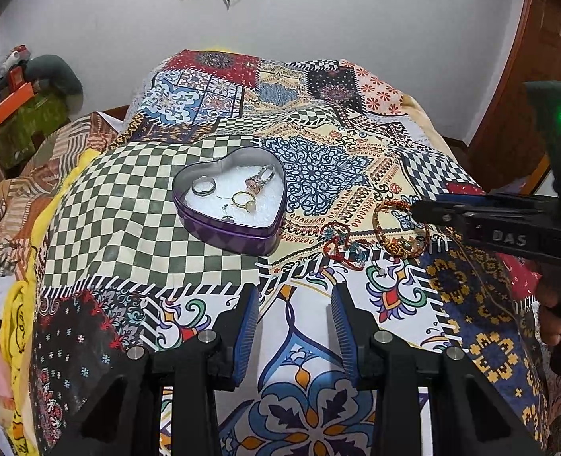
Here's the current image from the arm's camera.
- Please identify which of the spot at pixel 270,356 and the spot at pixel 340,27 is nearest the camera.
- The spot at pixel 270,356 is nearer the lens.
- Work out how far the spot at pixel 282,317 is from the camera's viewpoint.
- The depth is 140 mm.
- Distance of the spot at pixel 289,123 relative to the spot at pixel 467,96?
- About 2005 mm, straight-line.
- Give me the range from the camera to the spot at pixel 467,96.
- It's roughly 1318 mm from the lens.
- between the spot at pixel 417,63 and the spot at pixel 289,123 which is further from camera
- I think the spot at pixel 417,63.
